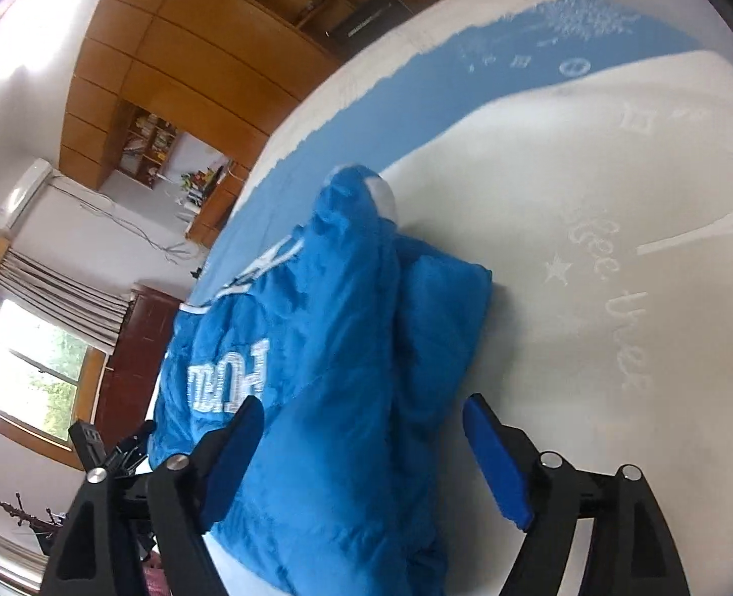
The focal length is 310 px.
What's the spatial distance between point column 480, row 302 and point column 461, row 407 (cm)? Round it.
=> Approximately 5 cm.
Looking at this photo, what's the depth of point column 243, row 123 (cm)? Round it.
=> It's about 164 cm away.
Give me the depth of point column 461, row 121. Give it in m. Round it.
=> Somewhere near 0.22 m.
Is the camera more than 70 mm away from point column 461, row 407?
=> yes
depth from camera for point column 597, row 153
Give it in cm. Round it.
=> Approximately 12 cm.
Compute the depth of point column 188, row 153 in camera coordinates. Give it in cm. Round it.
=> The camera is 221 cm from point column 188, row 153.
